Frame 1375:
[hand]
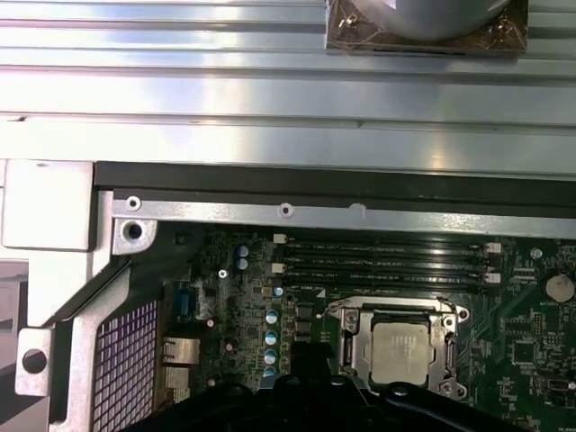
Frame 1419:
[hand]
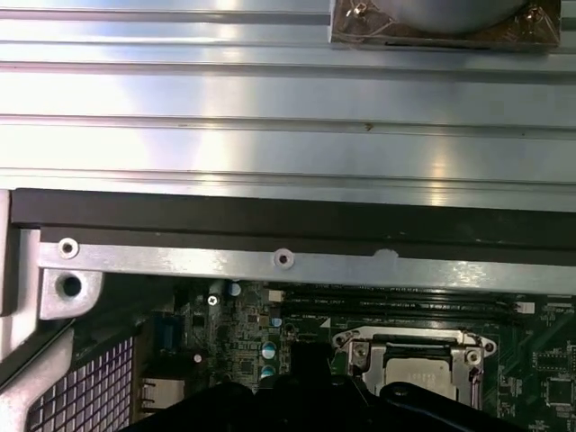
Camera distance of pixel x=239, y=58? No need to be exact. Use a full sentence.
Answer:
The depth of pixel x=239, y=58 is 26cm.
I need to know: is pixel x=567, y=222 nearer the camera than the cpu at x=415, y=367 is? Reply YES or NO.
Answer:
YES
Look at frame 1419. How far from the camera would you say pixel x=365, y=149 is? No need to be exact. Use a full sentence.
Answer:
Seen from the camera, pixel x=365, y=149 lies at a depth of 26cm.
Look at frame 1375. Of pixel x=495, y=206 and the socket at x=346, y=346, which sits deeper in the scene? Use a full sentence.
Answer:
Of the pair pixel x=495, y=206 and the socket at x=346, y=346, the one farther out is the socket at x=346, y=346.
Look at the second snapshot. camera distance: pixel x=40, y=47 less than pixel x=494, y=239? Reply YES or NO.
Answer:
NO
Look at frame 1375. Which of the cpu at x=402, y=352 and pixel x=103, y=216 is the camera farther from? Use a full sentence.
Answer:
Of the cpu at x=402, y=352 and pixel x=103, y=216, the more remote from the camera is the cpu at x=402, y=352.
